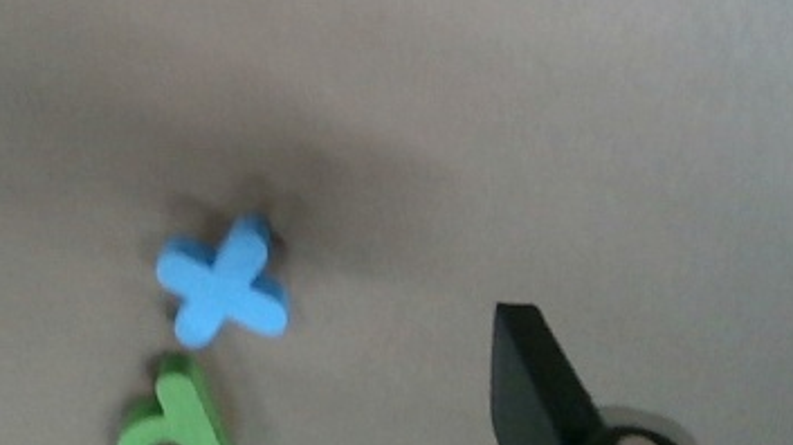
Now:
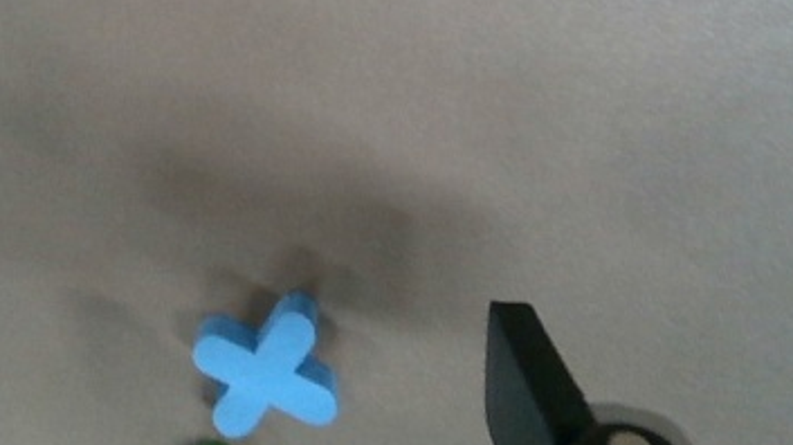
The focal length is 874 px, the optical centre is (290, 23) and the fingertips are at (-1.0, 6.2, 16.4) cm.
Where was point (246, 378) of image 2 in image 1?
[204, 293]
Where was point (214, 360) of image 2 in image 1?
[175, 277]
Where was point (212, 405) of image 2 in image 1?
[173, 318]
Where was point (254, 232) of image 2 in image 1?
[213, 162]
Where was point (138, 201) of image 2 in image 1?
[104, 139]
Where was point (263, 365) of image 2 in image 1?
[220, 280]
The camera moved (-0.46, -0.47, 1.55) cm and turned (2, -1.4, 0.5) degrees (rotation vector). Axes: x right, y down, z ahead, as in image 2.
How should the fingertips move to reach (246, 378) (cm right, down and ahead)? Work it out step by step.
In image 1: (204, 293)
Lens distortion: small
With the camera's turn undone = (204, 293) rotated by (-2, 1.4, -0.5) degrees = (227, 327)
Parallax in y = 327 − 378 = -51 px
Pixels from centre = 327 − 23 = 304 px
Depth = (focal length × move down − pixels from centre × move ahead) ÷ parallax = (874 × (-0.47) − 304 × 1.55) ÷ (-51) = (-410.78 − 471.2) ÷ (-51) = -881.98 ÷ (-51) = 17.3 cm
Right of the camera = (x − centre x) × depth ÷ focal length = (246 − 290) × 17.3 ÷ 874 = -0.9 cm
Down from the camera = (y − centre y) × depth ÷ focal length = (378 − 23) × 17.3 ÷ 874 = 7.0 cm
Offset = (right, down, depth) − fingertips = (-0.9, 7.0, 17.3) − (-1.0, 6.2, 16.4) = (0.1, 0.8, 0.9) cm
Is that point where the fingertips would close? maybe
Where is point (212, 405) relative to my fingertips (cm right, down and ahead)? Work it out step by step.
In image 1: (173, 318)
Lens distortion: small
With the camera's turn undone = (173, 318) rotated by (-2, 1.4, -0.5) degrees = (196, 352)
Parallax in y = 352 − 405 = -53 px
Pixels from centre = 352 − 23 = 329 px
Depth = (focal length × move down − pixels from centre × move ahead) ÷ parallax = (874 × (-0.47) − 329 × 1.55) ÷ (-53) = (-410.78 − 509.95) ÷ (-53) = -920.73 ÷ (-53) = 17.4 cm
Right of the camera = (x − centre x) × depth ÷ focal length = (212 − 290) × 17.4 ÷ 874 = -1.6 cm
Down from the camera = (y − centre y) × depth ÷ focal length = (405 − 23) × 17.4 ÷ 874 = 7.6 cm
Offset = (right, down, depth) − fingertips = (-1.6, 7.6, 17.4) − (-1.0, 6.2, 16.4) = (-0.6, 1.4, 1.0) cm
Is that point where the fingertips would close? maybe
